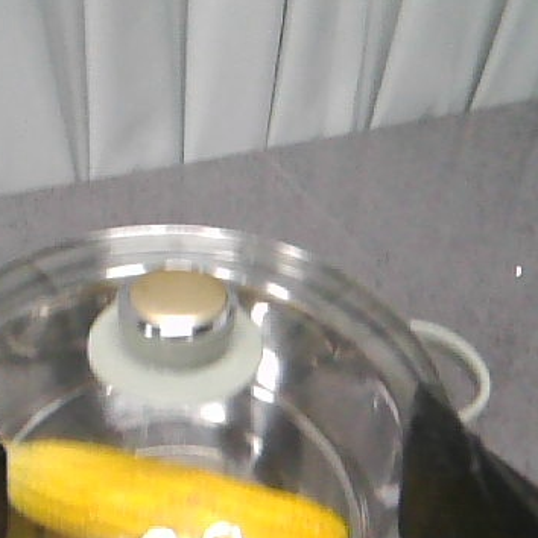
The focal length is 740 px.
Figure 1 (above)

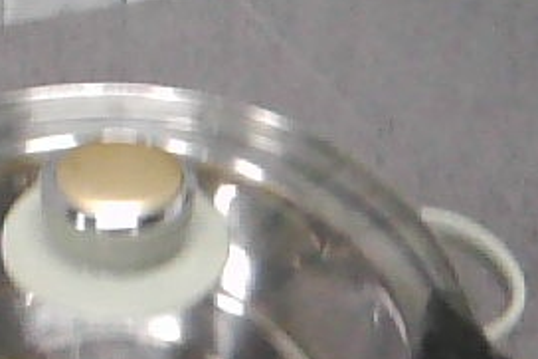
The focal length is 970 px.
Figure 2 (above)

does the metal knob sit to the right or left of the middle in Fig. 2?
left
